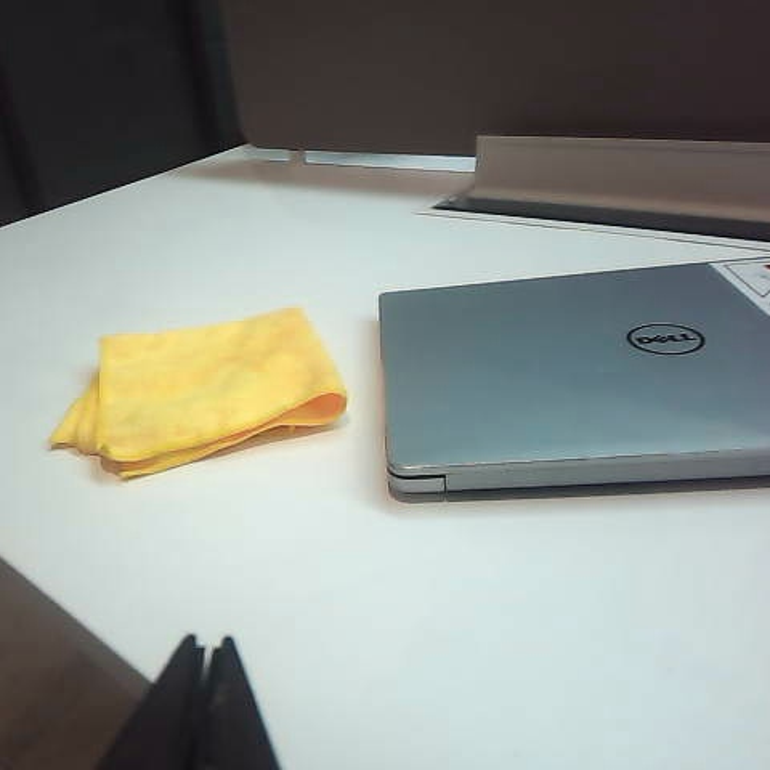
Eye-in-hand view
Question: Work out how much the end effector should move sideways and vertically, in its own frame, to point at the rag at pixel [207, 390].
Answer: To center the rag at pixel [207, 390] on the tool axis, the gripper moves 4.2 cm to the left and 16.0 cm down.

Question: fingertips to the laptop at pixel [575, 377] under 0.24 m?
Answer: No.

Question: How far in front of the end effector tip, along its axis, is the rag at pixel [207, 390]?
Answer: Moving straight along its axis, the tool tip reaches the level of the rag at pixel [207, 390] after 32.2 cm.

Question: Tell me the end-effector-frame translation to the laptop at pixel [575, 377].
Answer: The TCP reaches the laptop at pixel [575, 377] after a tool-frame translation of 16.4 cm to the right, 12.3 cm down and 28.1 cm forward.

